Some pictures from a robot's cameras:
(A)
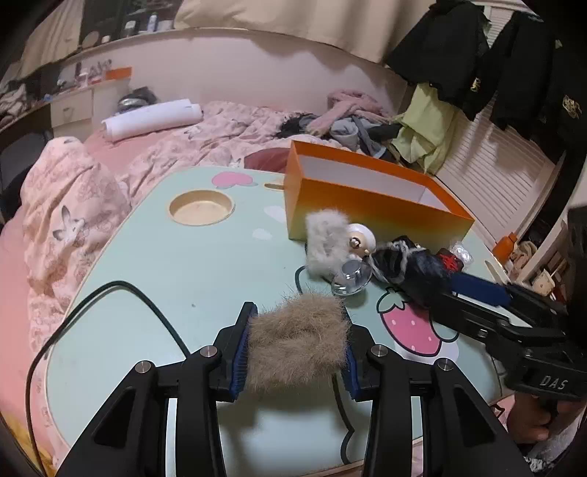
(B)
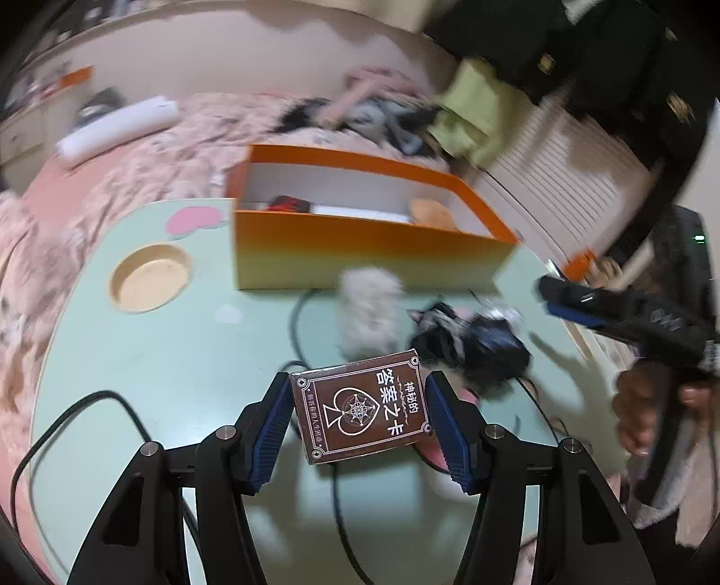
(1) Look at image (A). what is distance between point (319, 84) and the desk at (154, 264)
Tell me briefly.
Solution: Roughly 1.395 m.
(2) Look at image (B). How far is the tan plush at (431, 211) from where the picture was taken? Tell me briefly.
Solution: It's about 0.298 m away.
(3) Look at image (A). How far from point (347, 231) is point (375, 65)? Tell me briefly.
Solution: Around 1.438 m.
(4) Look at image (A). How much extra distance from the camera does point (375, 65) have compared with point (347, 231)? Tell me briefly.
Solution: By about 0.793 m.
